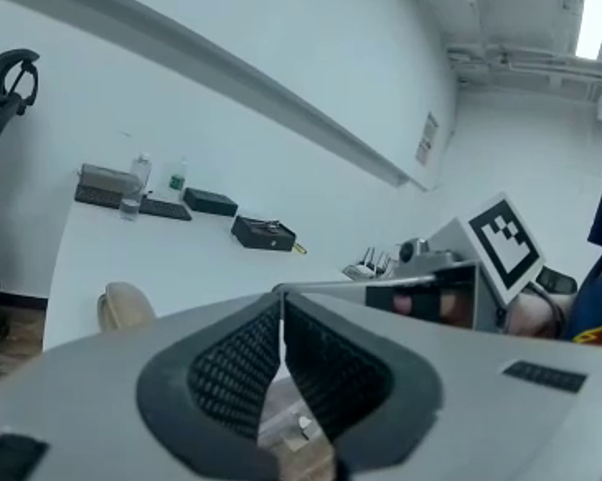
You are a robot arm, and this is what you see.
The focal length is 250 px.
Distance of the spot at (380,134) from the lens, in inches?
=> Maybe 70.4 in.
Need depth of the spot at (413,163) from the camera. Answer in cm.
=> Around 242.3 cm.
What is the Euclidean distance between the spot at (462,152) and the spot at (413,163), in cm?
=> Roughly 105.0 cm in a straight line.
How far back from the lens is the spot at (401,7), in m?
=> It's 1.341 m away.
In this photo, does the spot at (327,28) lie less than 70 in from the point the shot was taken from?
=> Yes
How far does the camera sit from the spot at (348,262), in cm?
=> It's roughly 261.9 cm from the lens.
